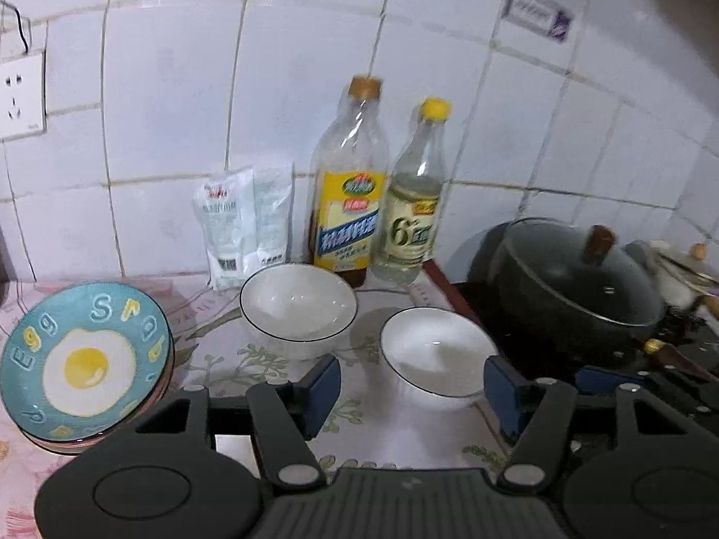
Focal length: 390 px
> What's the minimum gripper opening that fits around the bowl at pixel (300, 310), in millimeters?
116 mm
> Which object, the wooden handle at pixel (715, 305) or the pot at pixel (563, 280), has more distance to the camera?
the wooden handle
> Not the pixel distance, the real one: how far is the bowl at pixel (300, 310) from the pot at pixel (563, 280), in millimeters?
307 mm
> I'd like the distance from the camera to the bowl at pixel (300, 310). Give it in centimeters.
41.7 cm
